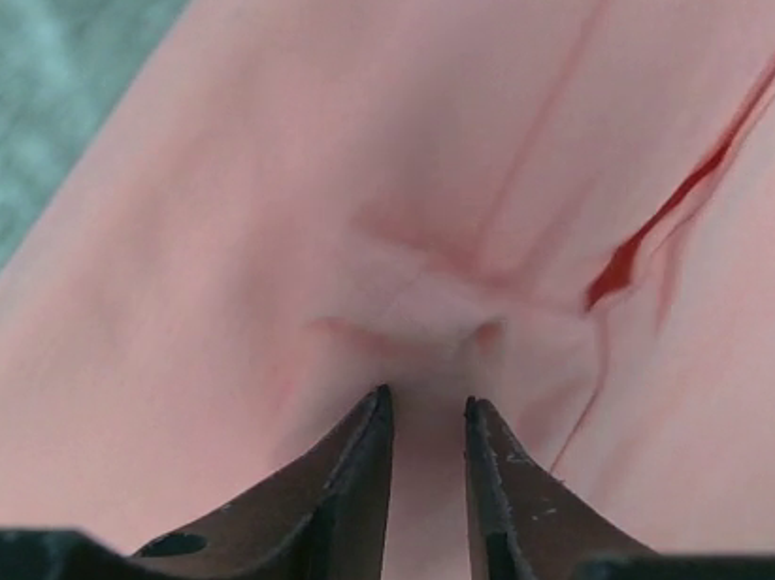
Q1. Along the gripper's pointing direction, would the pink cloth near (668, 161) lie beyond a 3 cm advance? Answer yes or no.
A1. yes

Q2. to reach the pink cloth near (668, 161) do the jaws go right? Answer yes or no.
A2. yes

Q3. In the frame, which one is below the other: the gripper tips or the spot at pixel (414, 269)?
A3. the gripper tips

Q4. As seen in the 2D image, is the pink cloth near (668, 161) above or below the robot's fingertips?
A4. above

